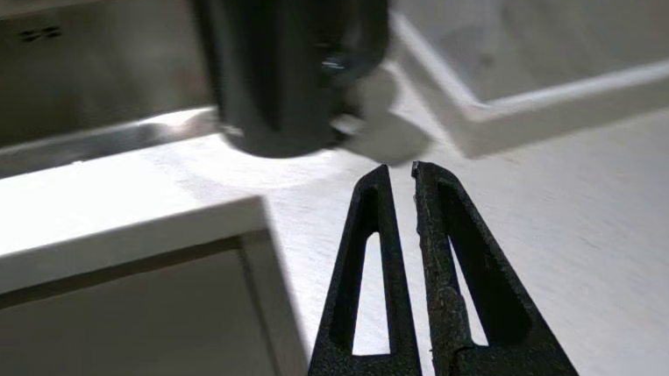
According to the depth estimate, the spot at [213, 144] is 53.1cm from the camera.
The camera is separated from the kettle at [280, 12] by 42.7cm.
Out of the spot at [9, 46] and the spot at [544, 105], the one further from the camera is the spot at [9, 46].
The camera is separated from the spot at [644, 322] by 35.4cm.
